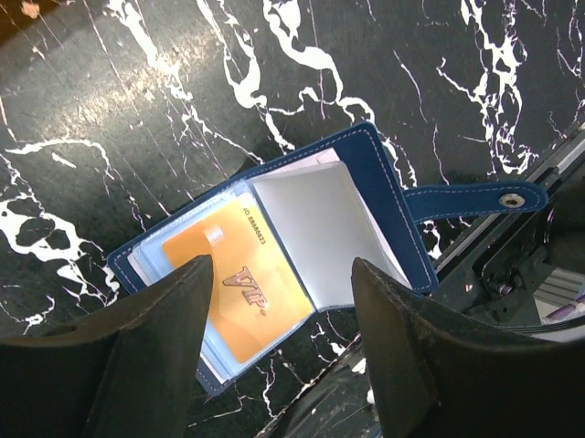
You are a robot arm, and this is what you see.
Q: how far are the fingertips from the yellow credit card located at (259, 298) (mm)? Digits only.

63

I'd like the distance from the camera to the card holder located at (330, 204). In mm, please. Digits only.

179

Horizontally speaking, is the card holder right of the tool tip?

Yes

